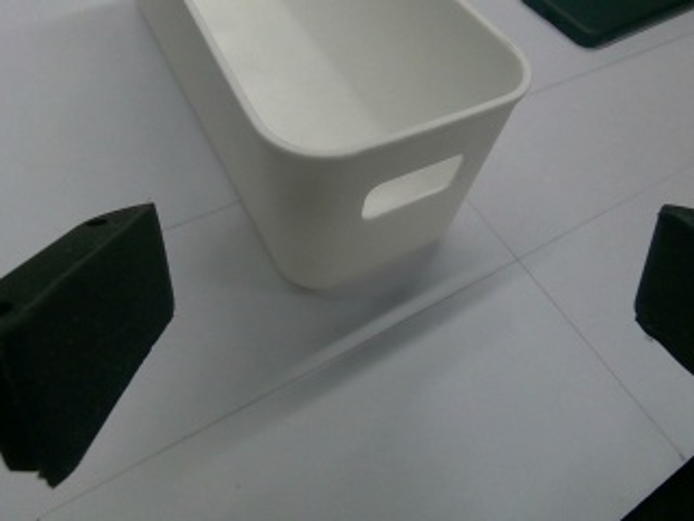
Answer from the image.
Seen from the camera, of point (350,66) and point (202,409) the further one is point (350,66).
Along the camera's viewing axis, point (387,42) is 9.1 inches out.
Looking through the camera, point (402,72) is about 9.0 inches away.
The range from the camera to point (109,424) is 7.0 inches.
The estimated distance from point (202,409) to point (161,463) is 0.9 inches.
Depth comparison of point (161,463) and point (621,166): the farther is point (621,166).
